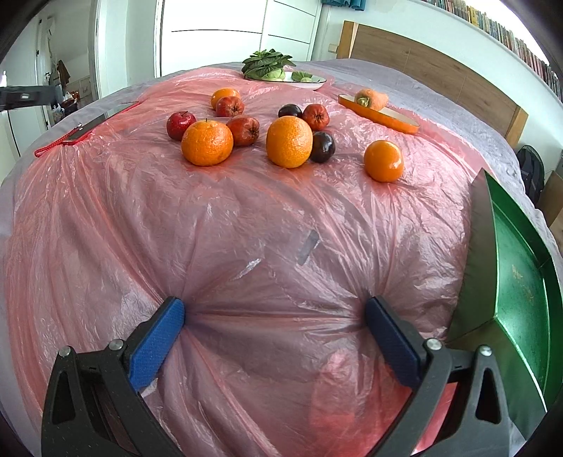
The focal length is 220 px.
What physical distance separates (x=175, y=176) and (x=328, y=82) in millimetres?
518

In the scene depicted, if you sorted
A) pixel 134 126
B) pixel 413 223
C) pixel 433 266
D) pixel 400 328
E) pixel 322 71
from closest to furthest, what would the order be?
pixel 400 328, pixel 433 266, pixel 413 223, pixel 134 126, pixel 322 71

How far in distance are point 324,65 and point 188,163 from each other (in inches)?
51.04

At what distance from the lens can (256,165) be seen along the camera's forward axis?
0.539 feet

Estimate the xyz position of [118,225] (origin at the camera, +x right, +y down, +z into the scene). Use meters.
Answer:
(-0.092, -0.006, 0.105)

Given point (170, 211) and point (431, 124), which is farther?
point (431, 124)

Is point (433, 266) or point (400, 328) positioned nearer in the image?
point (400, 328)

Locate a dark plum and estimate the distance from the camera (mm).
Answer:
(322, 147), 174 mm

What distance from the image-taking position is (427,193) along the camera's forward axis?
0.157 m

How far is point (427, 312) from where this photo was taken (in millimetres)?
90

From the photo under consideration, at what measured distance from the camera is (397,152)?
0.158m

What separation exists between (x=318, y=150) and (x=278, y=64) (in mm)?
377

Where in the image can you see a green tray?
(517, 277)

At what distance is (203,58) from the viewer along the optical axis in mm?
836

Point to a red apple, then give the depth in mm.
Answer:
[179,124], 183 mm

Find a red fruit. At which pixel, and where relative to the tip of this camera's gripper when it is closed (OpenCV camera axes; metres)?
[315, 117], offset (0.046, -0.170, 0.085)

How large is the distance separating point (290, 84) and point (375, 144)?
12.78 inches

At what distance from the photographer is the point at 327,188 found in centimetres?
14.7

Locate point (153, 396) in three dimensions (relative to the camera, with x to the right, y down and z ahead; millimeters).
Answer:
(-53, 70, 64)

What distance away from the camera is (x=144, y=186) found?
0.126m

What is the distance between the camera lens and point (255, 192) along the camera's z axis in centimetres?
13.7
